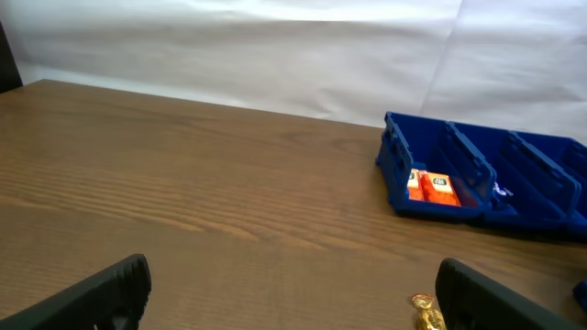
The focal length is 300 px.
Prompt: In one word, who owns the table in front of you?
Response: Unknown

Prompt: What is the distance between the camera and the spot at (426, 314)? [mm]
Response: 256 millimetres

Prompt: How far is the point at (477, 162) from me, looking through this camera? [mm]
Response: 361 millimetres

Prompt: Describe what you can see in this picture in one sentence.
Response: A brown wood-grain table stands in front of a white backdrop, with dark blue bins holding a few items on the right, a shiny gold object near the bottom, and two dark gripper fingers at the lower edges.

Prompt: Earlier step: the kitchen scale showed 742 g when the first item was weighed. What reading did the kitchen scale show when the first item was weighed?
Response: The scale showed 742 g.

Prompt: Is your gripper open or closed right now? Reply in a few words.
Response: It is open.

